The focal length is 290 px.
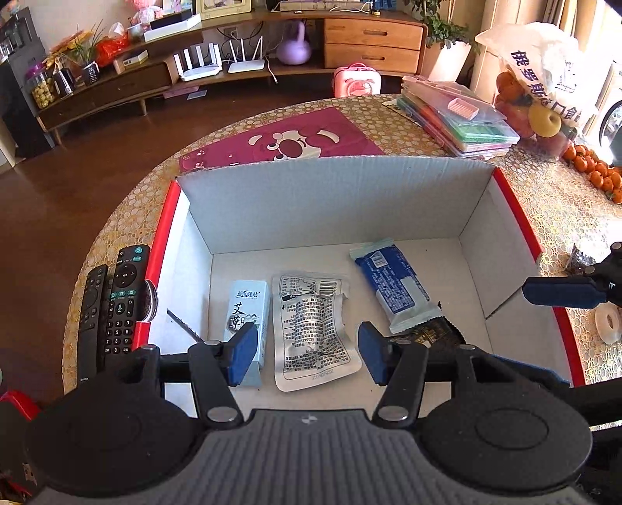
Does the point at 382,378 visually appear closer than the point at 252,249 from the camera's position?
Yes

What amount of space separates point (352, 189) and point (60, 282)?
4.206 feet

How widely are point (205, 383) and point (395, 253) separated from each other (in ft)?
0.77

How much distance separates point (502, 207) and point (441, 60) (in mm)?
1498

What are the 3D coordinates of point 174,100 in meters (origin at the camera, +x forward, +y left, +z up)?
(1.530, 0.862, 1.024)

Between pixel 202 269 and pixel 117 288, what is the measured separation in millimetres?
105

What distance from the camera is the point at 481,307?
25.2 centimetres

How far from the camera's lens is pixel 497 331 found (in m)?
0.22

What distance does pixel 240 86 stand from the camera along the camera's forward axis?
1516mm

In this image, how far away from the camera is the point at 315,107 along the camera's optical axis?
45.6 centimetres

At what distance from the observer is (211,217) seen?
251 mm

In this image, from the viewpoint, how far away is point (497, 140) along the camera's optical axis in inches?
13.91

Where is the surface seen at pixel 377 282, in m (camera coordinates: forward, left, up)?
(0.254, -0.061, -0.021)

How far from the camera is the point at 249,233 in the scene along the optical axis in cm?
27.3

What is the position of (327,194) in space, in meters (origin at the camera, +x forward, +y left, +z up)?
(0.239, -0.016, 0.054)

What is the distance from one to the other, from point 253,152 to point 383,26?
1.29m

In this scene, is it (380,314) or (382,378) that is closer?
(382,378)

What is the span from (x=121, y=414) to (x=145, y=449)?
0.01m

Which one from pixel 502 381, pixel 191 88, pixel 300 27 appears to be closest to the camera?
pixel 502 381

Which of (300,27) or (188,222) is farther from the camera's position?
(300,27)

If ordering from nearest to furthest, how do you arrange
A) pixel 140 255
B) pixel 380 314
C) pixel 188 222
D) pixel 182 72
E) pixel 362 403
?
pixel 362 403 < pixel 188 222 < pixel 380 314 < pixel 140 255 < pixel 182 72

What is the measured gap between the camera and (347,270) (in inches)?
11.10

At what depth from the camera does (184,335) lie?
20.5cm
